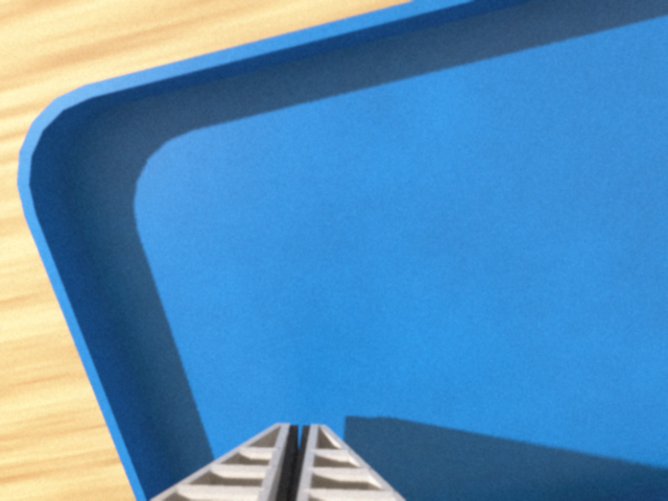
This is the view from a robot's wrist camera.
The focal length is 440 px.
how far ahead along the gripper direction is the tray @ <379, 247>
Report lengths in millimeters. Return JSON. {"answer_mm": 15}
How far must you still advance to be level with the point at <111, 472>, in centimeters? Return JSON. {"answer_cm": 1.6}
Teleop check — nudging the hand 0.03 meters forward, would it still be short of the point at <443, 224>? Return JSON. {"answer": false}
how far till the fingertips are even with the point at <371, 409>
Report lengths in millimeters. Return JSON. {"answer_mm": 14}
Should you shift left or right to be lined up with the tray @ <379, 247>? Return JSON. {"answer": "right"}
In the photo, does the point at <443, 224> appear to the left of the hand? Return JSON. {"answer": false}
